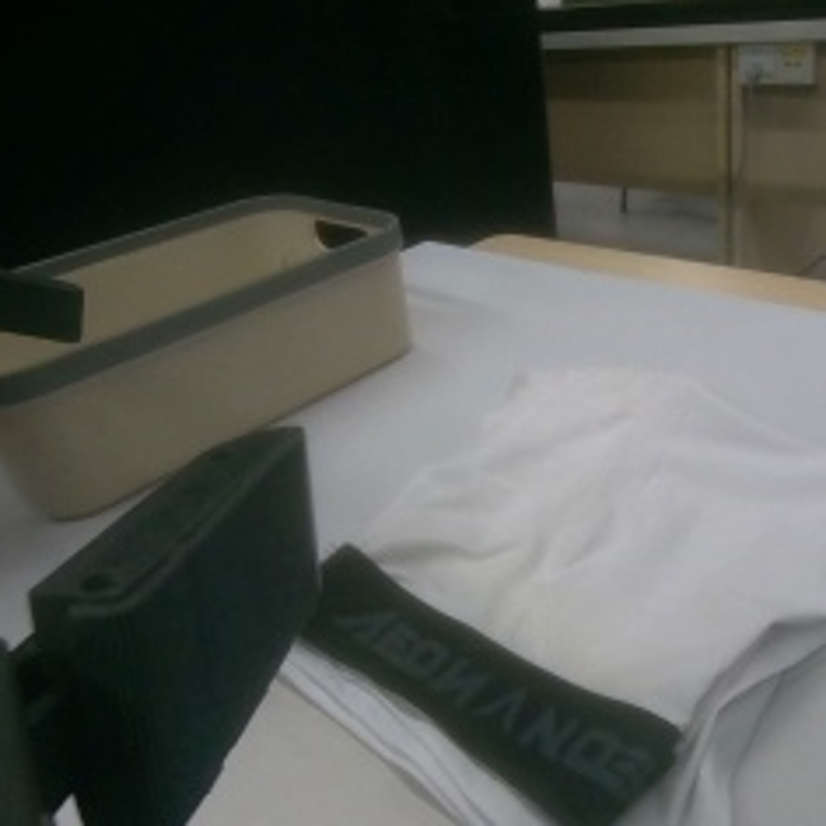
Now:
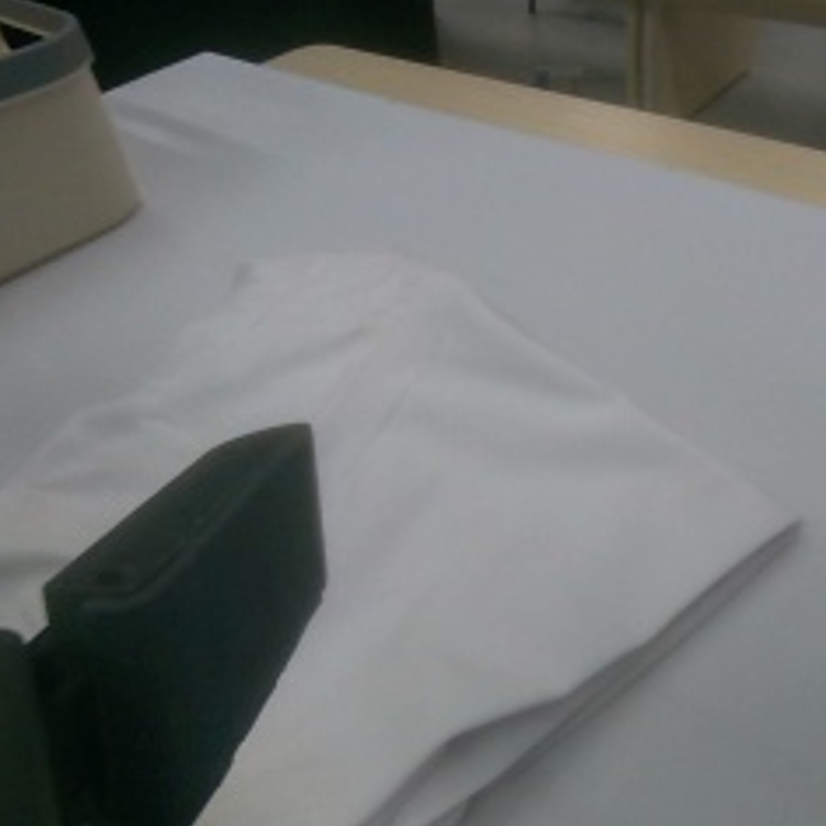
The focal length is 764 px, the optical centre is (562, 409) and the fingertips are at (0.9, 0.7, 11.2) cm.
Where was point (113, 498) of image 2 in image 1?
[472, 514]
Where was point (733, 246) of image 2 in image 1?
out of view
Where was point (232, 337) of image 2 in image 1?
[524, 420]
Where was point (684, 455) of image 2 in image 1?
out of view
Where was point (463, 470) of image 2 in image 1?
[719, 499]
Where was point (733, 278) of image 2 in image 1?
out of view
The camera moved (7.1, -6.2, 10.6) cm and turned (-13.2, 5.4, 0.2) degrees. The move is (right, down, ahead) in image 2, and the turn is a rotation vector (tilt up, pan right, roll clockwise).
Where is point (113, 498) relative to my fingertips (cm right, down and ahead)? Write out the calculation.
In image 1: (472, 514)
Lens distortion: small
Corrected for the turn = (472, 514) rotated by (13.2, -5.4, -0.2) degrees = (398, 338)
Shift in x = 398 - 113 = 285 px
Pixels from centre = 398 - 562 = -164 px
Depth = (focal length · move right - pixels from centre · move ahead) / shift = (764 · 7.1 - (-164) · 10.6) / 285 = (5424.4 - (-1738.4)) / 285 = 7162.8 / 285 = 25.1 cm
Right of the camera ≈ -14.9 cm
Down from the camera ≈ 3.0 cm
Offset = (right, down, depth) - fingertips = (-14.9, 3.0, 25.1) - (0.9, 0.7, 11.2) = (-15.8, 2.3, 13.9) cm
Between the fingers? no
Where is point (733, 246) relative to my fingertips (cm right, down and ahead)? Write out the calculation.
In image 1: out of view, so can't triangulate
Estimated depth ≈ 34.4 cm
Right of the camera = (x - centre x) · depth / focal length = (733 - 562) · 34.4 / 764 = 7.7 cm
Down from the camera = (y - centre y) · depth / focal length = (246 - 409) · 34.4 / 764 = -7.3 cm
Offset = (right, down, depth) - fingertips = (7.7, -7.3, 34.4) - (0.9, 0.7, 11.2) = (6.8, -8.0, 23.2) cm
Between the fingers? no
